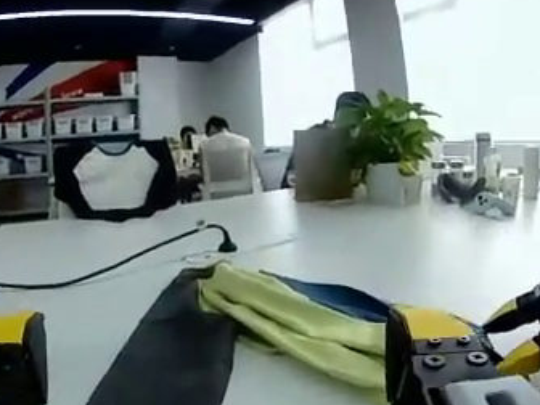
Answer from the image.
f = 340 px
Does the gap between the lens and pixel [473, 23] exceed 300cm?
Answer:
no
What is the true 3D distance from pixel [130, 87] to pixel [90, 254]? (Unit: centimeters)
Answer:
481.7cm
What's the depth of pixel [396, 184] in this frame? (Unit: centimeters)
Answer:
105.8cm
Which one is closer up, pixel [130, 87] or pixel [90, 254]?
Answer:
pixel [90, 254]
How far from the camera would you say pixel [12, 339] is? (Unit: centimeters)
Answer:
7.3cm
How far apart are pixel [60, 105] and pixel [396, 184] in real space, point to point? (Unit: centimeters)
Answer:
493.4cm
